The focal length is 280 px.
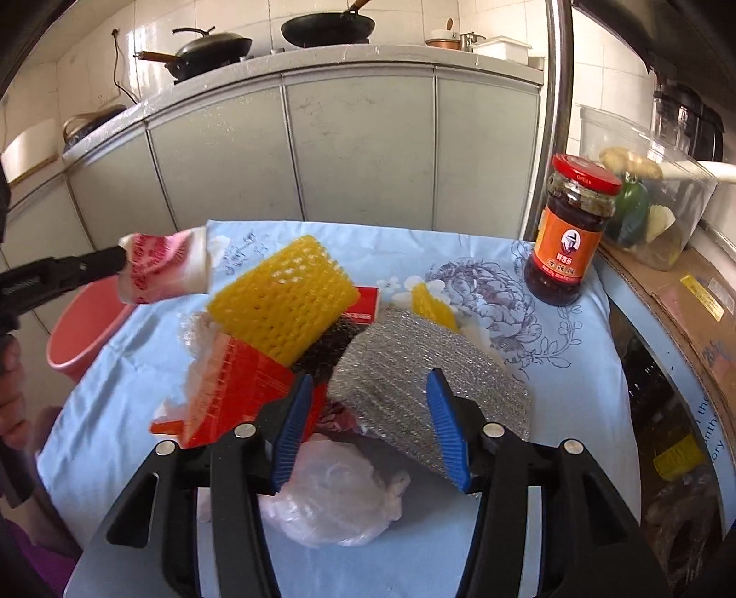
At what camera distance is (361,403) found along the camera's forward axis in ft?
0.417

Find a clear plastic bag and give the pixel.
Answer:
[341,497]

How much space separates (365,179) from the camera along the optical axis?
0.738 m

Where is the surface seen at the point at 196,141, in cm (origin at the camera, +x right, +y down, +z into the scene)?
(-45.1, -42.3, 55.3)

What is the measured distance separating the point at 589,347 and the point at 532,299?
7.6cm

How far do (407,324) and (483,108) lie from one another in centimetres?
80.4

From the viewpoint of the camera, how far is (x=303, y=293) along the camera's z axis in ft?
0.498

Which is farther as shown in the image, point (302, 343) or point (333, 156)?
point (333, 156)

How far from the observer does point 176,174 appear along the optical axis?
59.1 cm

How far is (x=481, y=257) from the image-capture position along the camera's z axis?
28.3cm

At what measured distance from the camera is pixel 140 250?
158mm

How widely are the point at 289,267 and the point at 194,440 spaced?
0.334ft

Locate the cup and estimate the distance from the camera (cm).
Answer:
(161, 267), 16.4 cm

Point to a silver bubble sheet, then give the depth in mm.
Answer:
(414,364), 147 mm

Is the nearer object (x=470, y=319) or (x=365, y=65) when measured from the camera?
(x=470, y=319)

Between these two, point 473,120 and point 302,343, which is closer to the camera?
point 302,343

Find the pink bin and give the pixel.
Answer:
(88,322)

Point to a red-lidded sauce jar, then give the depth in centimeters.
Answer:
[571, 235], 18.6 centimeters

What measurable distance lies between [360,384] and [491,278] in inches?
7.67

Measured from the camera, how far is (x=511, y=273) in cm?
27.0

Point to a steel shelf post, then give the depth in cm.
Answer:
(557, 115), 25.4 cm

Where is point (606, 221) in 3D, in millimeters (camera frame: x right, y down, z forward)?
(196, -67, 165)

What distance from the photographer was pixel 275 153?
0.637 meters
